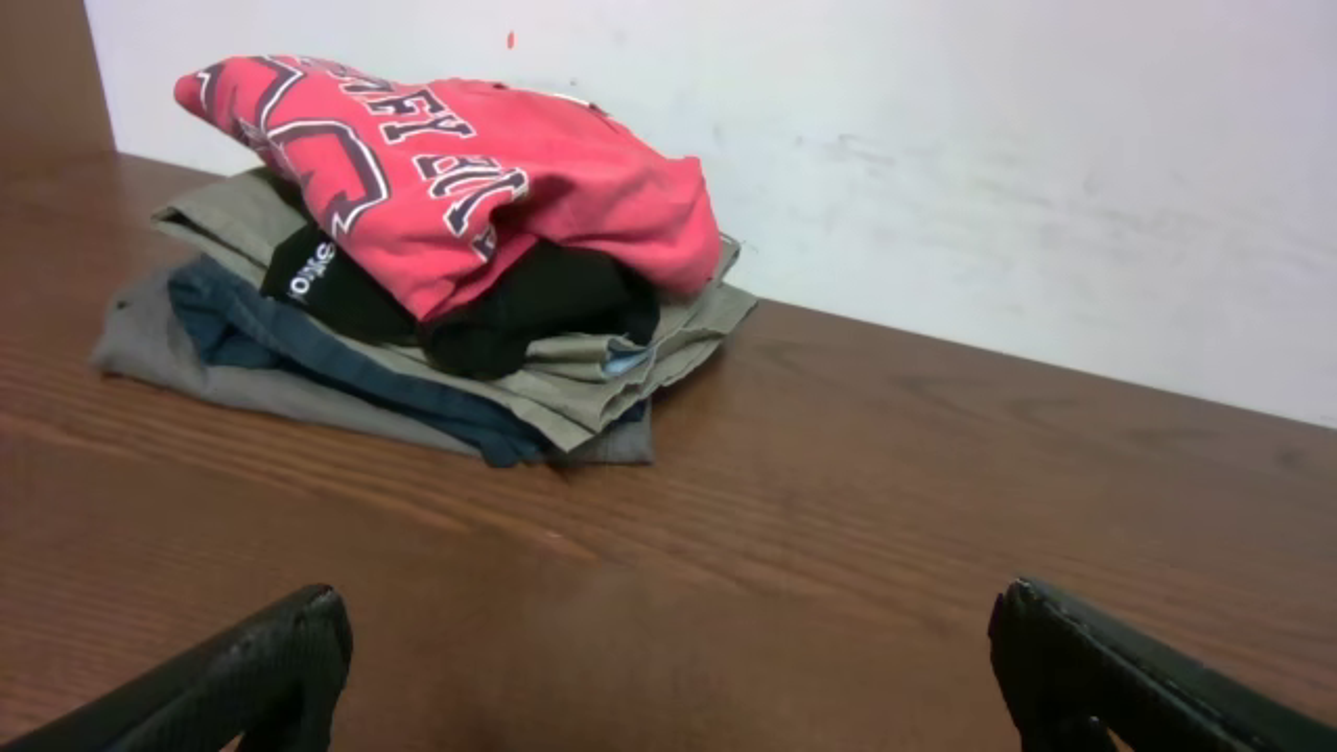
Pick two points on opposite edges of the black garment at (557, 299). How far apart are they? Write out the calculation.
Real size ≈ 12.5 cm
Endpoints: (421, 331), (645, 280)
Size in the image = √((645 - 421)² + (331 - 280)²) = 230 px
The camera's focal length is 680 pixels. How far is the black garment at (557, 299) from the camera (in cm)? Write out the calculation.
Depth = focal length × real size / size in the image = 680 × 12.5 / 230 = 37.0 cm
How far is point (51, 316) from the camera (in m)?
0.395
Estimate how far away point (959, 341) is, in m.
0.625
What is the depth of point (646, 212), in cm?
36.6
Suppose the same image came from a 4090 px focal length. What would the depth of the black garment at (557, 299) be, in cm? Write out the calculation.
Depth = focal length × real size / size in the image = 4090 × 12.5 / 230 = 222.3 cm
